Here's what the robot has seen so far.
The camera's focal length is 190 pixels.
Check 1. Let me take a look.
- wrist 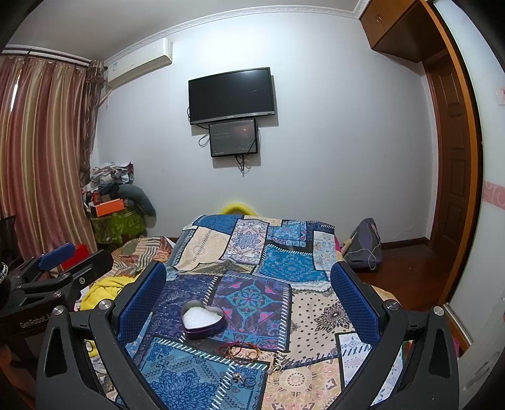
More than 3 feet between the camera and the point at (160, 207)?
Yes
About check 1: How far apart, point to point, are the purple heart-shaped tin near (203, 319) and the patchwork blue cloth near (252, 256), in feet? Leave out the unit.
1.5
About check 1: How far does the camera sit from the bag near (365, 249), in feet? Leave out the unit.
4.4
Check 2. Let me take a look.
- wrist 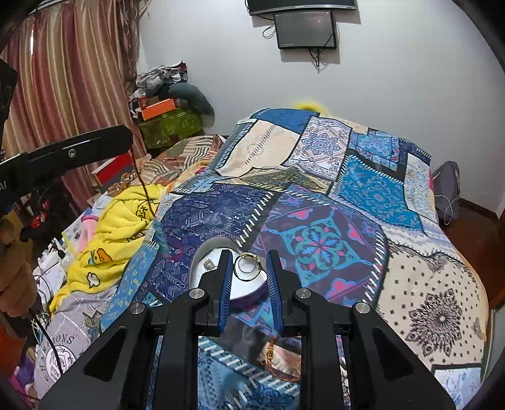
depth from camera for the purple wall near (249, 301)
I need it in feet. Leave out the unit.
0.7
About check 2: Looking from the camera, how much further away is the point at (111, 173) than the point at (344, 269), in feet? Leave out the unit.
2.6
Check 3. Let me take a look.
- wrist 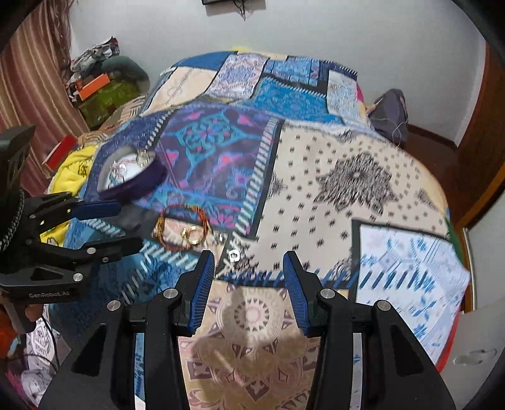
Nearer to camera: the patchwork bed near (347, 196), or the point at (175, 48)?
patchwork bed near (347, 196)
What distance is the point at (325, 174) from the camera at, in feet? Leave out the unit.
0.7
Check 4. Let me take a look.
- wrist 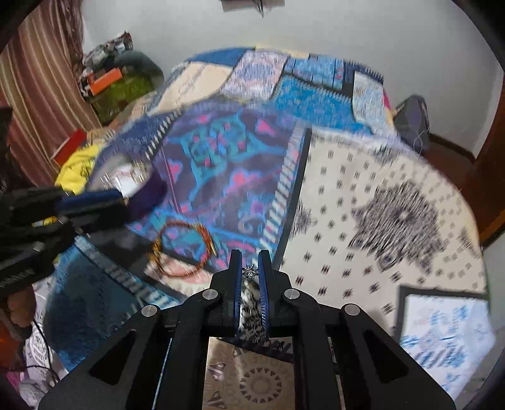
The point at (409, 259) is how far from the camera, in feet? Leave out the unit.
0.3
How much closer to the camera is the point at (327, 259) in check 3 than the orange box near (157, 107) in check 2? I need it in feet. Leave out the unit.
3.8
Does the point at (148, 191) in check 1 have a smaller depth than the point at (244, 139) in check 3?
No
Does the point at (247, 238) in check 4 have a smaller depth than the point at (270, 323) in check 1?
Yes
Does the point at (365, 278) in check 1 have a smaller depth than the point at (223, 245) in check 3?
No
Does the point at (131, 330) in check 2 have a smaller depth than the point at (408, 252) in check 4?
Yes
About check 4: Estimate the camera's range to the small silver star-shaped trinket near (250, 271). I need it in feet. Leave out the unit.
0.5
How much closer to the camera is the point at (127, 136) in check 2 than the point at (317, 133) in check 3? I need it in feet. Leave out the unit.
0.5
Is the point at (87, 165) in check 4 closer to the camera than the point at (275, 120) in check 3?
No
